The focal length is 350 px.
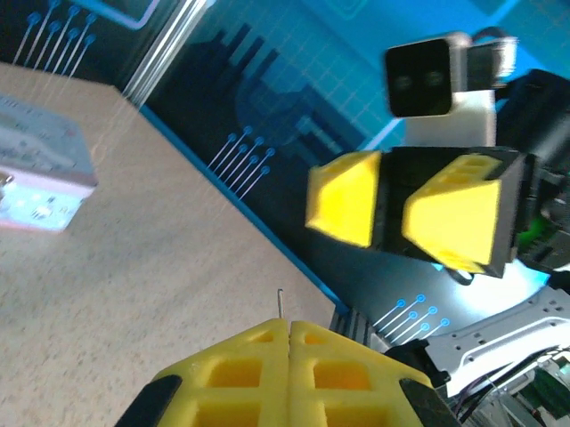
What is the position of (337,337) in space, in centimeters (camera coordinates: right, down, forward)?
(1.2, 2.9, 8.0)

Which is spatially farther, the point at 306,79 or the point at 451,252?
the point at 306,79

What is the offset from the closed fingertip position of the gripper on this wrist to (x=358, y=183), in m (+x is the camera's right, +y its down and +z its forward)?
(0.039, -0.050, 0.097)

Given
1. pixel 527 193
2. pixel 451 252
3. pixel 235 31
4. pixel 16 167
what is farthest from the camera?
pixel 235 31

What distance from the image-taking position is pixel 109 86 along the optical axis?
0.77 metres

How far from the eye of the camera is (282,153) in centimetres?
78.1

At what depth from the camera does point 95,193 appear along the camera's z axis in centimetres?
47.9

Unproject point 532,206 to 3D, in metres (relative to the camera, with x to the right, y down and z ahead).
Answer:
(0.132, -0.003, 0.183)

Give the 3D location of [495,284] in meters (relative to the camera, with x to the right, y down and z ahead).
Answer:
(0.431, 0.146, 0.703)

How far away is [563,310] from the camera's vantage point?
0.43 metres

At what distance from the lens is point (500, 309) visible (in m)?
0.71

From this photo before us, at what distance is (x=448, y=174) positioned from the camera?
154 millimetres

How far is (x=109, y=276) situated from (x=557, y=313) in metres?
0.54

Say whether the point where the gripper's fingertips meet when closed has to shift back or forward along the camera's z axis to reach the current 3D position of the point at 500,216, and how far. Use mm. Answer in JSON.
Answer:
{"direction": "forward", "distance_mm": 49}

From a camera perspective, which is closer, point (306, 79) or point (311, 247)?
point (306, 79)

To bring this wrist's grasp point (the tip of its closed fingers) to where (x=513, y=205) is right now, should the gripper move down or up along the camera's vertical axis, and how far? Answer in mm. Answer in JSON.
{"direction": "up", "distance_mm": 38}

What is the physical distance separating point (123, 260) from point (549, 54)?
2.566 ft

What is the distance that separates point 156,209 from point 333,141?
39.3cm

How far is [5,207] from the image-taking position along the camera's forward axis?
33.2 centimetres

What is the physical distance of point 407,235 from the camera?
14.0 centimetres

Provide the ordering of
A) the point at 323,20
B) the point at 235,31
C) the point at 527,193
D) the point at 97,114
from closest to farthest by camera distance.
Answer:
1. the point at 527,193
2. the point at 97,114
3. the point at 323,20
4. the point at 235,31

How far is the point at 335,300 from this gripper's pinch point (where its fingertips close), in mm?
721

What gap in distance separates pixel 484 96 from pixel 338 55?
1.900 ft

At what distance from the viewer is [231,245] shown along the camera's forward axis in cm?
62.6

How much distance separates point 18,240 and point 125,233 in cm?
12.7

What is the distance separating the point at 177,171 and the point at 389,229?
1.843ft
